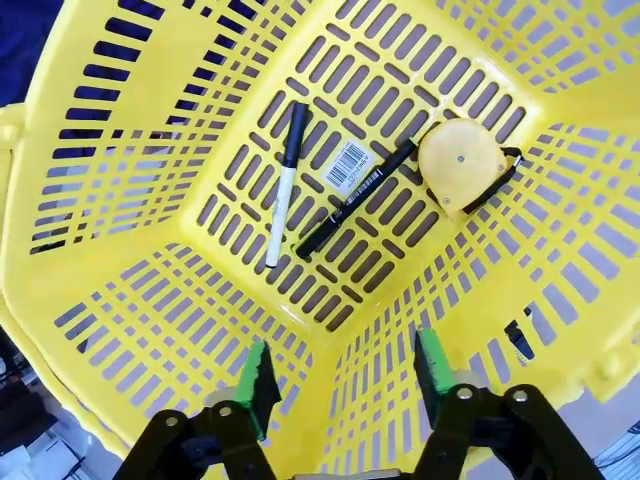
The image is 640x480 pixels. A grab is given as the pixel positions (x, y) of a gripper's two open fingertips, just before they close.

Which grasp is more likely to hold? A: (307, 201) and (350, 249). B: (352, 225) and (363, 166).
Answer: A

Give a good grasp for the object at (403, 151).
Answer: [[338, 184], [369, 215]]

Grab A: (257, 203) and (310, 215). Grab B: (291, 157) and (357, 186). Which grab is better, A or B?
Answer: A

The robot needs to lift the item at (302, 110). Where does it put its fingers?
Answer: [[268, 185], [305, 194]]

